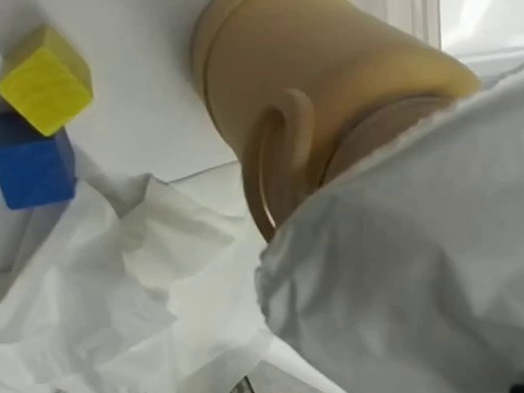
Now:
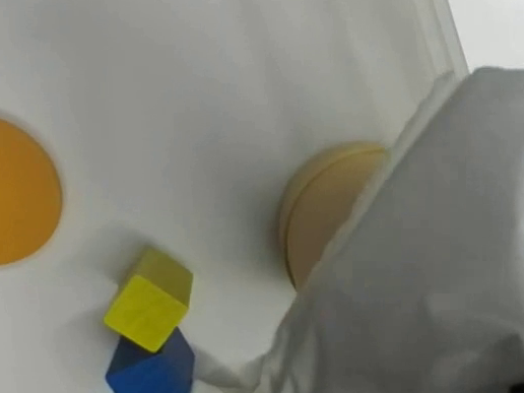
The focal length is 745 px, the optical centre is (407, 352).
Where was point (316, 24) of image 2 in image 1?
out of view
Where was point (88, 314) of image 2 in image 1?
out of view
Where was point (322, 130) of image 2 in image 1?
out of view
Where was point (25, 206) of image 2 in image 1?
out of view
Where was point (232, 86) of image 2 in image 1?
out of view
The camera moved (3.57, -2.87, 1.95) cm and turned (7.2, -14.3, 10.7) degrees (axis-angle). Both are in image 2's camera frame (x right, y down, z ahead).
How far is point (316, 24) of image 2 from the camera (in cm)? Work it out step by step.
Match in image 1: out of view, so can't triangulate
Estimated depth ~ 37.1 cm
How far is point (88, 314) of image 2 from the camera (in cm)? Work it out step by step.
Match in image 1: out of view, so can't triangulate
Estimated depth ~ 39.8 cm
